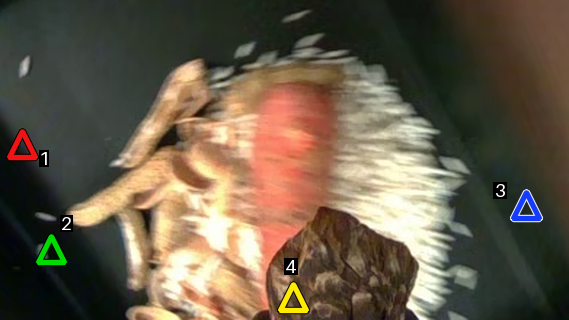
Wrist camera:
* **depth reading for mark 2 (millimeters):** 199
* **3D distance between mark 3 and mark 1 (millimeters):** 202
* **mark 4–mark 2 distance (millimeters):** 149
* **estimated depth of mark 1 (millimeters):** 193
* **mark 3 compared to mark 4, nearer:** mark 4
